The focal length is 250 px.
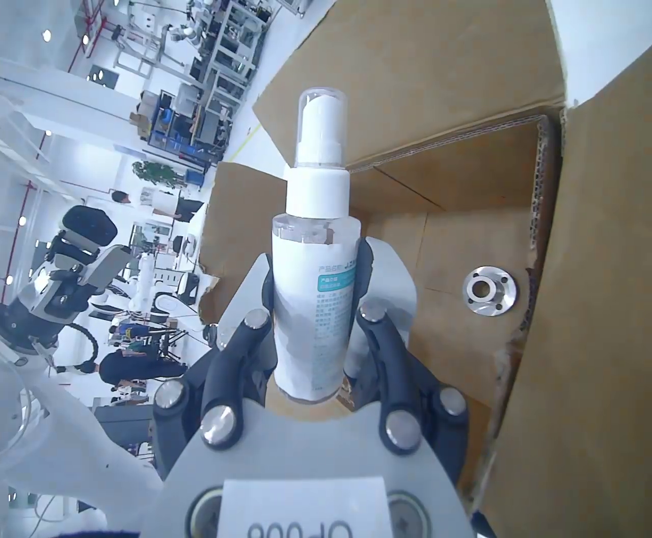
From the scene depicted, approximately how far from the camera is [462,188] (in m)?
0.239

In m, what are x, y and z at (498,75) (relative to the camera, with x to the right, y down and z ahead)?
(0.107, -0.110, 0.133)

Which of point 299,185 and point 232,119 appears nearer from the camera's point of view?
point 299,185

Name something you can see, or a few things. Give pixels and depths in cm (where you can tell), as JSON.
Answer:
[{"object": "spray bottle", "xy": [311, 311], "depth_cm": 10.8}, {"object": "box", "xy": [586, 331]}]

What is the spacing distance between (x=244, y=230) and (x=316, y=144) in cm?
26.8

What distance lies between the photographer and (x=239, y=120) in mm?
4609

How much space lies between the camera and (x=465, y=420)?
6.4cm

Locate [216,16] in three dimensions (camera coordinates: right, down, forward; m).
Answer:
(-1.809, -4.359, 4.023)

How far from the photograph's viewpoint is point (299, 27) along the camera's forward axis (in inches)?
112.68

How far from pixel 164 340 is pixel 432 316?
5.310 meters

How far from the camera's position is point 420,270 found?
35.1cm

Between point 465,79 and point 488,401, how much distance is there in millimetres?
302

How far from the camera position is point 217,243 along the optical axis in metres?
0.333

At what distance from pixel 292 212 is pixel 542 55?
0.159 metres

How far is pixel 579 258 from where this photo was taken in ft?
0.343

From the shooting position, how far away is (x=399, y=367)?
7.0 cm

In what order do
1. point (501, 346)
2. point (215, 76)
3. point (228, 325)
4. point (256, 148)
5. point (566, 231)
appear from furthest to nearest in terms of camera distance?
point (215, 76) → point (256, 148) → point (501, 346) → point (566, 231) → point (228, 325)

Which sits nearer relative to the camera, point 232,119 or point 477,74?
point 477,74
